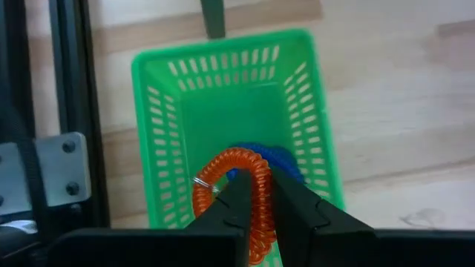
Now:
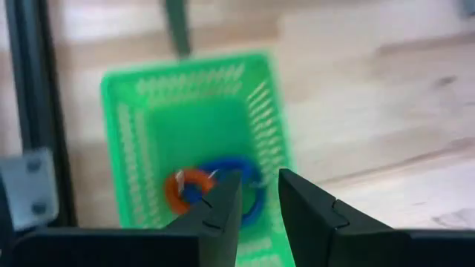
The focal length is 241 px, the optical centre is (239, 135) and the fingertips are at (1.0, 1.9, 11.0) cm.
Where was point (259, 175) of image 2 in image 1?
[294, 168]
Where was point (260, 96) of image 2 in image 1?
[299, 80]
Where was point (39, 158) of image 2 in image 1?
[74, 139]
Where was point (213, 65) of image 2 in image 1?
[247, 44]
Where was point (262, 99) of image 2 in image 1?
[300, 83]
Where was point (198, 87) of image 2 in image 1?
[231, 70]
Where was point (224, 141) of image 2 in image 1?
[258, 129]
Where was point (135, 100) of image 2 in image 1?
[165, 83]
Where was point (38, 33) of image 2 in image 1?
[77, 15]
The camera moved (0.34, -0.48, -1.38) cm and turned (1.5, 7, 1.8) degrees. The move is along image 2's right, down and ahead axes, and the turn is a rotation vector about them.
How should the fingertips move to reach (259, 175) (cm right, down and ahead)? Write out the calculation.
In image 1: (294, 168)
Lens distortion: small
Without the rotation = (294, 168) rotated by (-1.5, -7, -1.8) degrees = (265, 172)
Disparity in x = 265 - 259 = 6 px, too small to triangulate
Estimated depth ≈ 20.2 cm
Right of the camera = (x - centre x) · depth / focal length = (259 - 239) · 20.2 / 241 = 1.7 cm
Down from the camera = (y - centre y) · depth / focal length = (175 - 135) · 20.2 / 241 = 3.4 cm
Offset = (right, down, depth) - fingertips = (1.7, 3.4, 20.2) - (1.0, 1.9, 11.0) = (0.7, 1.5, 9.2) cm
Between the fingers? no
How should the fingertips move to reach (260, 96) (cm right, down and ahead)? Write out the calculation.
In image 1: (299, 80)
Lens distortion: small
Without the rotation = (299, 80) rotated by (-1.5, -7, -1.8) degrees = (267, 86)
Disparity in y = 86 - 96 = -10 px
Pixels from centre = 86 - 135 = -49 px
Depth = (focal length · move down - pixels from centre · move ahead) / disparity = (241 · (-0.48) - (-49) · (-1.38)) / (-10) = (-115.68 - 67.62) / (-10) = -183.3 / (-10) = 18.3 cm
Right of the camera = (x - centre x) · depth / focal length = (260 - 239) · 18.3 / 241 = 1.6 cm
Down from the camera = (y - centre y) · depth / focal length = (96 - 135) · 18.3 / 241 = -3.0 cm
Offset = (right, down, depth) - fingertips = (1.6, -3.0, 18.3) - (1.0, 1.9, 11.0) = (0.6, -4.9, 7.3) cm
Between the fingers? no
